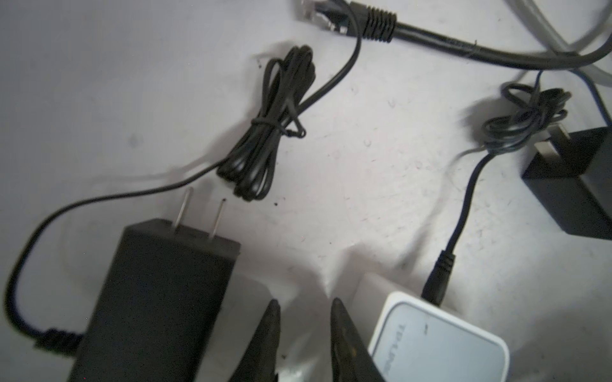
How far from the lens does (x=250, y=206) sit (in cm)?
9.4

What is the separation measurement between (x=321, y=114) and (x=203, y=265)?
0.248 ft

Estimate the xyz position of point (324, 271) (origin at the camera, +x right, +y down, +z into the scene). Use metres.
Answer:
(0.009, 0.038, 0.101)

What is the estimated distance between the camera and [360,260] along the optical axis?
0.105 metres

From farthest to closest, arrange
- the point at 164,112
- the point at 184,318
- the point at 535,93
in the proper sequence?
the point at 535,93 → the point at 164,112 → the point at 184,318

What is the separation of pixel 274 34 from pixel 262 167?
0.060m

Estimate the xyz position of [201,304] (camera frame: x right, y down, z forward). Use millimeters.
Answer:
(-32, 34, 67)

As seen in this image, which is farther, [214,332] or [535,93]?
[535,93]

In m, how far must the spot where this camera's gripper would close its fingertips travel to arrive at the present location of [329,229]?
0.035

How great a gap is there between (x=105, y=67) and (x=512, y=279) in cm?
22.5

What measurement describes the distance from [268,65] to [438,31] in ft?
0.323

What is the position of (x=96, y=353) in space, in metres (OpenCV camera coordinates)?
(-0.058, 0.044, 0.060)

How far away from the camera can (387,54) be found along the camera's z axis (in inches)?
4.32

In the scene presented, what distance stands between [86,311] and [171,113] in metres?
0.077

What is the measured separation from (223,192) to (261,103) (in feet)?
0.126

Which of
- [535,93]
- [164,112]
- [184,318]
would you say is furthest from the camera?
[535,93]

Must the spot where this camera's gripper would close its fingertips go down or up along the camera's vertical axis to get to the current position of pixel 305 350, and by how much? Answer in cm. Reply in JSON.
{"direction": "down", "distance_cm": 2.0}

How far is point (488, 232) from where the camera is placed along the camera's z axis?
0.403 feet

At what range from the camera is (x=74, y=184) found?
0.080 m

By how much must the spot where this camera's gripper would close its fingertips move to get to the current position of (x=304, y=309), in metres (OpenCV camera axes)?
(0.001, 0.002, 0.005)

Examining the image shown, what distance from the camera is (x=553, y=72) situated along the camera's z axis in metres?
0.136

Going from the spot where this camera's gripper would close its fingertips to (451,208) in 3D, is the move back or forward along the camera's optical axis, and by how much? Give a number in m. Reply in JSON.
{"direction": "forward", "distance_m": 0.023}

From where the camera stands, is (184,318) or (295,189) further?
(295,189)

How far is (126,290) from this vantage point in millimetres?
62

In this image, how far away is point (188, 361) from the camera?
66mm

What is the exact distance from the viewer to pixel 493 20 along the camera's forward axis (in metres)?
0.126
